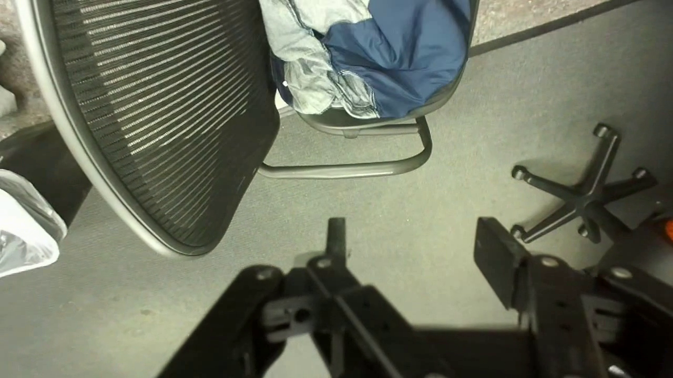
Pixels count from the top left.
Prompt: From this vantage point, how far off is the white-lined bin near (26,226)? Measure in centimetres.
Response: 104.8

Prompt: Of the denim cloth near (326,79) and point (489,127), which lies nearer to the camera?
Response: denim cloth near (326,79)

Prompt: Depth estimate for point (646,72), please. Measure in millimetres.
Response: 1426

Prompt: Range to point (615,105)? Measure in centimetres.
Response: 149.2

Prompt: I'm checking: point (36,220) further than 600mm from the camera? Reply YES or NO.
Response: YES

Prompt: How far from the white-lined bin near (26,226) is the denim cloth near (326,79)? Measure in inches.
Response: 36.1

